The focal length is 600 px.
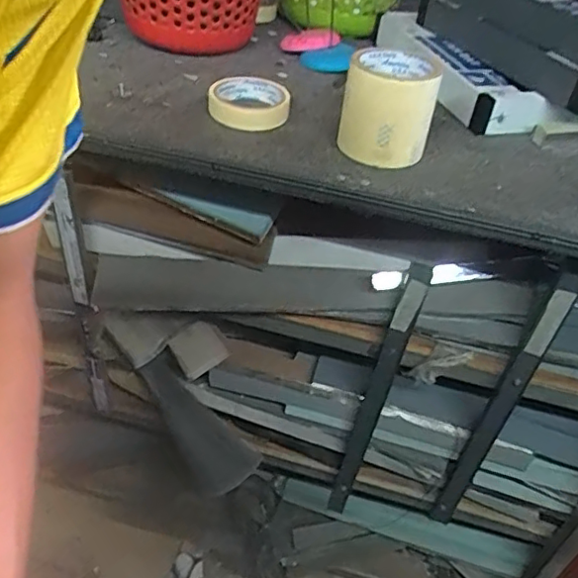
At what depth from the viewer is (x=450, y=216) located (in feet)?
1.87

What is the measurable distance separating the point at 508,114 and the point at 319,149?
0.23m

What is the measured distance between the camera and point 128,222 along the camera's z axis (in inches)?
29.97

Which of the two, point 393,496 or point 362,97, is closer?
point 362,97

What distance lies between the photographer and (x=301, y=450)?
98.9 cm

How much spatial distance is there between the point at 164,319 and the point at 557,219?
21.07 inches

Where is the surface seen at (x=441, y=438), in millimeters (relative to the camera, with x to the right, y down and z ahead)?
(226, 222, 892)

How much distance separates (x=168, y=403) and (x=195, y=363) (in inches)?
4.32

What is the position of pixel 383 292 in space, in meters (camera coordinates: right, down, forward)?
(0.116, 0.004, 0.738)

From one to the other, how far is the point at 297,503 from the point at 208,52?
0.86 m

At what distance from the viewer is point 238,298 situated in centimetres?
79.1

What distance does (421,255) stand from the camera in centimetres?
69.2

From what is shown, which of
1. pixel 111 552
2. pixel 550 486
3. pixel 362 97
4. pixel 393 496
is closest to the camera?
pixel 362 97

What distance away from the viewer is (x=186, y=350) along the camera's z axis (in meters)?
0.88

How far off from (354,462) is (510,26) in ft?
2.14

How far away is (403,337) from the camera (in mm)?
744

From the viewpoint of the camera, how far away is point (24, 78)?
0.878 ft

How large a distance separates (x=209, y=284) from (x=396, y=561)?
0.79 m

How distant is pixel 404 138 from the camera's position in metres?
0.60

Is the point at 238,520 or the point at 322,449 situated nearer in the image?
the point at 322,449

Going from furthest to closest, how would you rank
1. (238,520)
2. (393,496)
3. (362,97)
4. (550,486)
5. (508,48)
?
(238,520)
(393,496)
(550,486)
(508,48)
(362,97)

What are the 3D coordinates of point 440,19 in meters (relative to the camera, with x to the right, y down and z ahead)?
(0.188, -0.333, 0.746)

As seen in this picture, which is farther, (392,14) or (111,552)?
(111,552)
